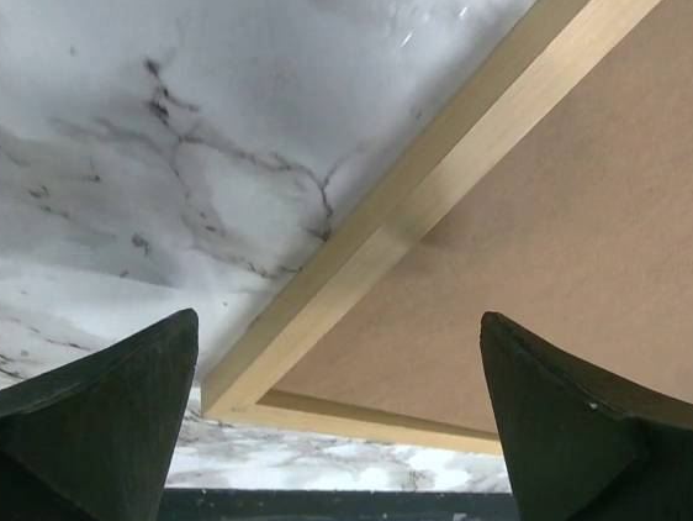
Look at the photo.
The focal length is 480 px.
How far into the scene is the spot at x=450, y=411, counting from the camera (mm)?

254

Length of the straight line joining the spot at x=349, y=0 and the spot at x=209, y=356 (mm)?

136

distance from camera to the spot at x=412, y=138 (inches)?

5.4

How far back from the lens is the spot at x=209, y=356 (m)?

0.188

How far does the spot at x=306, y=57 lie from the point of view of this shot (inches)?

4.5

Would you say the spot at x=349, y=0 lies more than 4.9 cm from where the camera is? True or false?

True.

